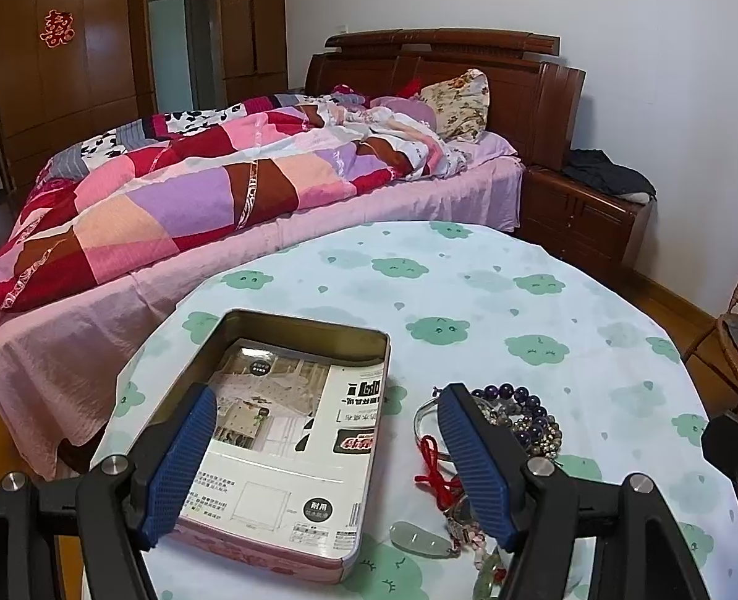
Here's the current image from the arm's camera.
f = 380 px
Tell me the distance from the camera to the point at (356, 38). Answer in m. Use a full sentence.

The camera sees the point at (356, 38) at a depth of 2.17 metres.

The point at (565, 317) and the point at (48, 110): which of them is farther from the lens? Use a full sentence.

Comparing how far the point at (565, 317) and the point at (48, 110) are from the camera, the farther is the point at (48, 110).

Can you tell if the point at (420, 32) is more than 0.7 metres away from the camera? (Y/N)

Y

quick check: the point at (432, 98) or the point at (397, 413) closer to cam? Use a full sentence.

Between the point at (432, 98) and the point at (397, 413), the one closer to the camera is the point at (397, 413).

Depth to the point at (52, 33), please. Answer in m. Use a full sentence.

In camera coordinates, the point at (52, 33) has a depth of 1.56 metres.

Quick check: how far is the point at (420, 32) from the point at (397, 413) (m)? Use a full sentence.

Going straight from the point at (420, 32) to the point at (397, 413) covers 2.23 metres.

